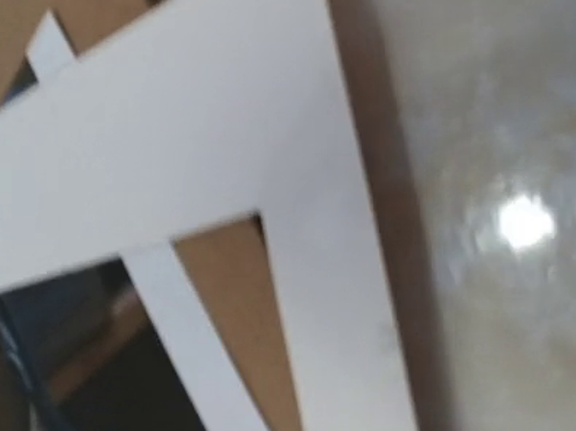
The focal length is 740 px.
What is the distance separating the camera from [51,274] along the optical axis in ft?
0.624

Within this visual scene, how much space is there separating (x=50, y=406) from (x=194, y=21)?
0.364ft

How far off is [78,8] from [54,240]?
0.200ft

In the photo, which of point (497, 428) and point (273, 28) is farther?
point (273, 28)

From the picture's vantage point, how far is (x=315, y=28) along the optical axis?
0.446ft

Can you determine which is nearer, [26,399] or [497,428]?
[497,428]

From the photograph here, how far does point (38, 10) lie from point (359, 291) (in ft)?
0.406

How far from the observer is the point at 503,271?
0.120 metres

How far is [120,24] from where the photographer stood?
17.1 cm

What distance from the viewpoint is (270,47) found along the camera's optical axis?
142mm

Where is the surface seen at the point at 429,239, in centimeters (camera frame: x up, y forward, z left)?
(-0.4, 12.8, -2.5)

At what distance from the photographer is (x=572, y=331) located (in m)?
0.113

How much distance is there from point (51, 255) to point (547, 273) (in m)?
0.128

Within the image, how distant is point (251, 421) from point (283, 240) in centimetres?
3.9

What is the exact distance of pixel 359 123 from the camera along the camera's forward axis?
0.449 ft

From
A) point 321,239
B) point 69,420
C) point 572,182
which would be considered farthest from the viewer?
point 69,420

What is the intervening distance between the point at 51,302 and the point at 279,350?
0.077 m

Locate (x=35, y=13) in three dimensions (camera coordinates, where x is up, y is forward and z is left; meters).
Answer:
(0.056, 0.194, 0.070)

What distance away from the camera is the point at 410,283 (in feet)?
0.430

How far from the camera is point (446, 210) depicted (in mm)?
126

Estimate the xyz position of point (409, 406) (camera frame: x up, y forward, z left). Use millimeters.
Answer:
(-33, 124, -21)

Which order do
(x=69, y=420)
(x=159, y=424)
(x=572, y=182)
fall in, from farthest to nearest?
(x=69, y=420)
(x=159, y=424)
(x=572, y=182)
